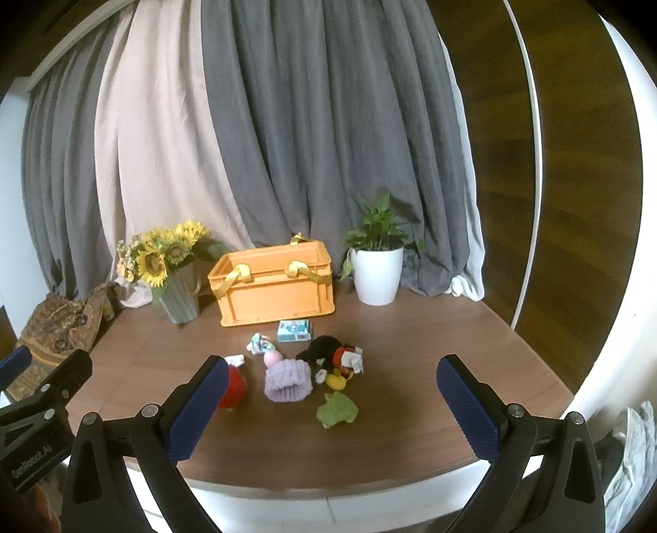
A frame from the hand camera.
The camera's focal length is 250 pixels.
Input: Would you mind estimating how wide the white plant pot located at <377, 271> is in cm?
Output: About 11.8 cm.
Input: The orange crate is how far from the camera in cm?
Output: About 56.5 cm.
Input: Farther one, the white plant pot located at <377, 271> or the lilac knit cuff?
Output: The white plant pot.
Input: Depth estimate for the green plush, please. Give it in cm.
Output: About 33.6 cm.
